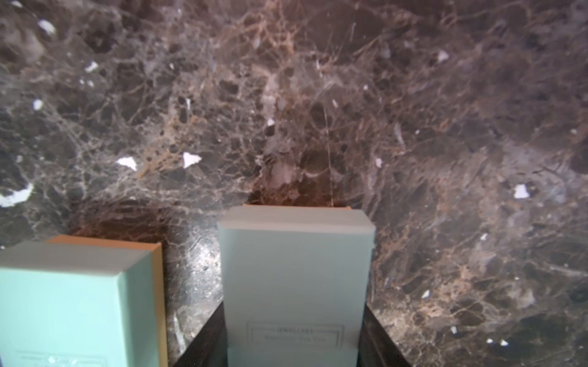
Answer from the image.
Input: Distance of the box seen at [299, 311] from the lens?
A. 21cm
B. 4cm
C. 7cm
D. 12cm
Output: C. 7cm
